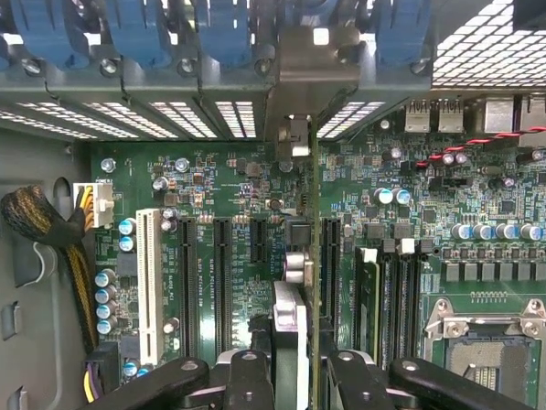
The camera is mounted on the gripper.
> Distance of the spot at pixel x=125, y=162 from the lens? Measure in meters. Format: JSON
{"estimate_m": 0.202}
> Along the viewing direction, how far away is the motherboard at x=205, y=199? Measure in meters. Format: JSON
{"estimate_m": 0.205}
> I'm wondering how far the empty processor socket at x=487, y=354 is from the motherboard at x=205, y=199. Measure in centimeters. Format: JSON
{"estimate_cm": 19.0}
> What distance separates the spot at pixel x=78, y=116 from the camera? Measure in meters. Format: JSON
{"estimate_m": 0.131}
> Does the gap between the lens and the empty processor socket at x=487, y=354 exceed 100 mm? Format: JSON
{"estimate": true}
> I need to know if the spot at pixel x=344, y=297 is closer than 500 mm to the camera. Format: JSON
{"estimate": true}
